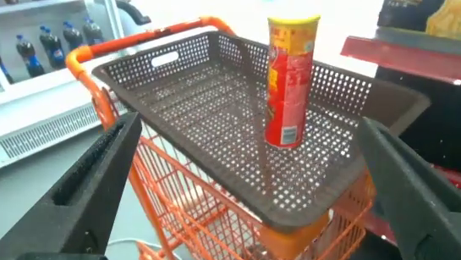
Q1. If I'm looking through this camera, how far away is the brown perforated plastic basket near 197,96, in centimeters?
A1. 59.9 cm.

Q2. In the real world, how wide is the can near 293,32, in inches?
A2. 2.4 in.

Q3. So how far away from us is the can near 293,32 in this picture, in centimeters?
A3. 34.8 cm.

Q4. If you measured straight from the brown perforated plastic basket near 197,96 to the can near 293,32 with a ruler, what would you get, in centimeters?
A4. 29.3 cm.

